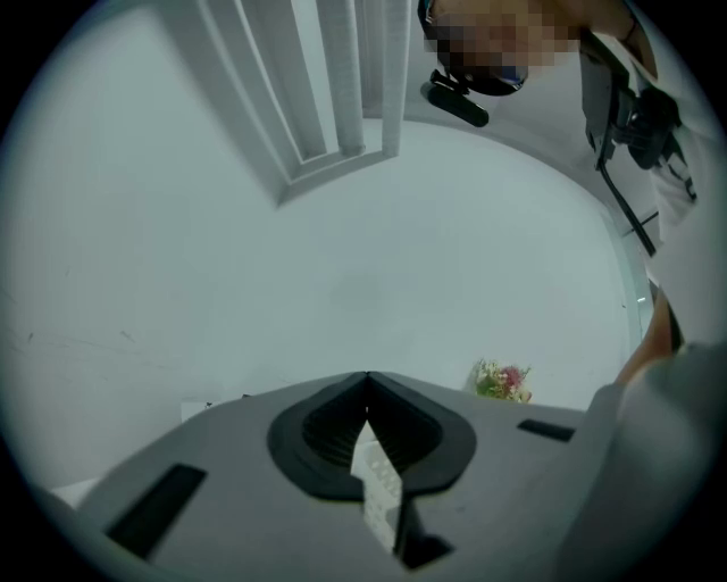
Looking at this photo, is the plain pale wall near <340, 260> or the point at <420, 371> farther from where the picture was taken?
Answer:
the plain pale wall near <340, 260>
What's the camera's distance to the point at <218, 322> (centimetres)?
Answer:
48.5 cm
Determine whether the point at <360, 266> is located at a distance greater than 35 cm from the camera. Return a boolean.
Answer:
true
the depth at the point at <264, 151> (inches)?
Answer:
20.4 in
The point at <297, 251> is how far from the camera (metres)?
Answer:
0.622 m
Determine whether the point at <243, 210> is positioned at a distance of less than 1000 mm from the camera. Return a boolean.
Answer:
true
